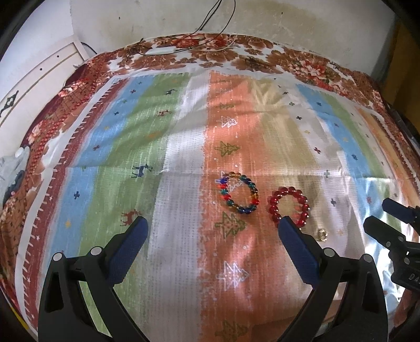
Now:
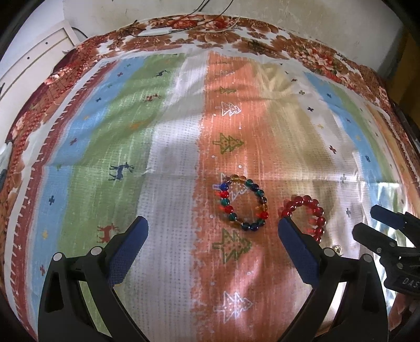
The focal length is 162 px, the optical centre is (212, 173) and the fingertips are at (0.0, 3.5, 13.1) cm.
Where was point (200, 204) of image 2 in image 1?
[205, 194]
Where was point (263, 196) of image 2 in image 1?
[255, 188]
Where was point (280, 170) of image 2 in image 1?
[269, 167]
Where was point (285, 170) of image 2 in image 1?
[273, 167]
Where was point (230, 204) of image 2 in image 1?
[228, 193]
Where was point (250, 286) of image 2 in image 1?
[246, 259]
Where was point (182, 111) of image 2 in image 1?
[189, 124]
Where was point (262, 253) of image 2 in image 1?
[255, 231]
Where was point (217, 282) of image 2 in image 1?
[218, 253]
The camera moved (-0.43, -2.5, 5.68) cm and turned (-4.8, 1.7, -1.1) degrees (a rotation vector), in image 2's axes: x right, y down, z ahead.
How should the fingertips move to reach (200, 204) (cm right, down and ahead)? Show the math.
Same point in image 1: (205, 194)
Lens distortion: small
With the camera's turn undone = (205, 194) rotated by (4.8, -1.7, 1.1) degrees = (200, 180)
Disparity in y = 180 − 204 = -24 px
Pixels from centre = 180 − 173 = 7 px
Depth = (focal length × move down − pixels from centre × move ahead) ÷ disparity = (162 × (-2.5) − 7 × 5.68) ÷ (-24) = (-405 − 39.76) ÷ (-24) = -444.76 ÷ (-24) = 18.5 cm
Right of the camera = (x − centre x) × depth ÷ focal length = (200 − 212) × 18.5 ÷ 162 = -1.4 cm
Down from the camera = (y − centre y) × depth ÷ focal length = (204 − 173) × 18.5 ÷ 162 = 3.5 cm
From the fingertips = (right, down, depth) − fingertips = (-1.4, 3.5, 18.5) − (0.0, 3.5, 13.1) = (-1.4, 0.0, 5.4) cm
Is that point where the fingertips would close? no
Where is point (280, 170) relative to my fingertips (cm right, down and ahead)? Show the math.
Same point in image 1: (269, 167)
Lens distortion: too large to triangulate
Depth ≈ 20.5 cm
Right of the camera ≈ 9.2 cm
Down from the camera ≈ -0.5 cm
From the fingertips = (right, down, depth) − fingertips = (9.2, -0.5, 20.5) − (0.0, 3.5, 13.1) = (9.2, -4.0, 7.4) cm
Is that point where the fingertips would close? no
